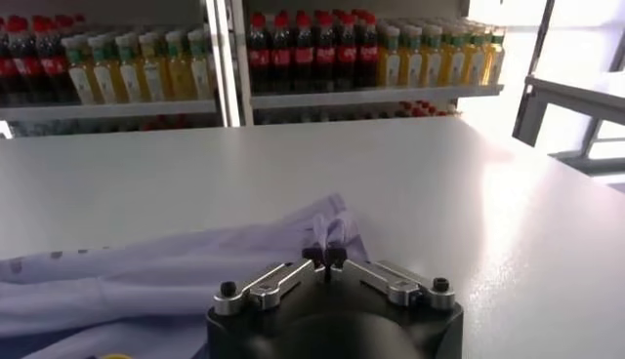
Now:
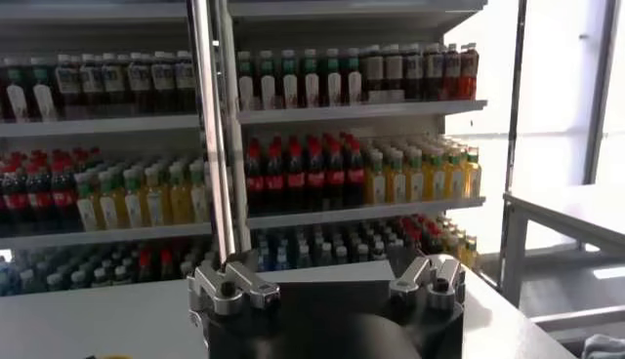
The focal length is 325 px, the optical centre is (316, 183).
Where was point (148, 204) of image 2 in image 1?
[146, 77]
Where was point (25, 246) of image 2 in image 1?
[20, 118]
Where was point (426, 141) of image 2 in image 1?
[447, 22]
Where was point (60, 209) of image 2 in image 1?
[51, 78]
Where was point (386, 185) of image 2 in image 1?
[400, 66]
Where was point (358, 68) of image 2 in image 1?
out of view
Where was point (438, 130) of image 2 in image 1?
[462, 13]
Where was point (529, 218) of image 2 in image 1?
[550, 101]
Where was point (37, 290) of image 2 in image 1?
hidden
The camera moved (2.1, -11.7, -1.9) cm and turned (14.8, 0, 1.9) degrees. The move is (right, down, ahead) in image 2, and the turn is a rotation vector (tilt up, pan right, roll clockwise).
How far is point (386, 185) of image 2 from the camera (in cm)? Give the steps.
Same point in image 1: (400, 66)
Lens distortion: small
Corrected for the turn = (400, 66) rotated by (-14.8, 0, -1.9) degrees = (393, 152)
Parallax in y = 152 - 185 = -33 px
Pixels from centre = 152 - 183 = -31 px
Depth = (focal length * move down - pixels from centre * move ahead) / parallax = (325 * (-11.7) - (-31) * (-1.9)) / (-33) = (-3802.5 - 58.9) / (-33) = -3861.4 / (-33) = 117.0 cm
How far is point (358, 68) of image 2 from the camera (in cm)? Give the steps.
Same point in image 1: out of view, so can't triangulate
Depth by eye ≈ 112.3 cm
